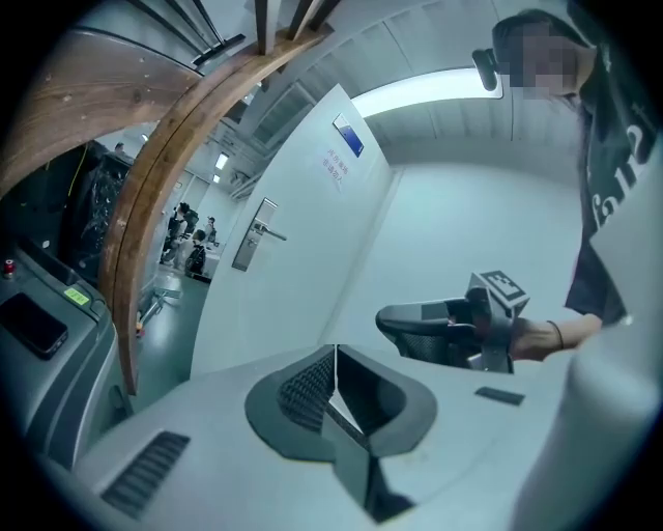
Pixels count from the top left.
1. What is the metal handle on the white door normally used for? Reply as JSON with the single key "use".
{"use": "opening and closing the door"}
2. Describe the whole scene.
A wide-angle view shows an indoor space with a white door, pale walls and a curved wooden beam. A person in a dark top stands on the right with a hand by a dark device that has a black-and-white patterned marker on it. More people can be seen in the background on the left.
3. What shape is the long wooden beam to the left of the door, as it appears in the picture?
Curved, like an arch
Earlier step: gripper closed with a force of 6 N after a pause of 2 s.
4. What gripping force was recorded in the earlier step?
6 N
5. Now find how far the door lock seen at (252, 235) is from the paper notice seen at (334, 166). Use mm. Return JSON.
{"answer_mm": 620}
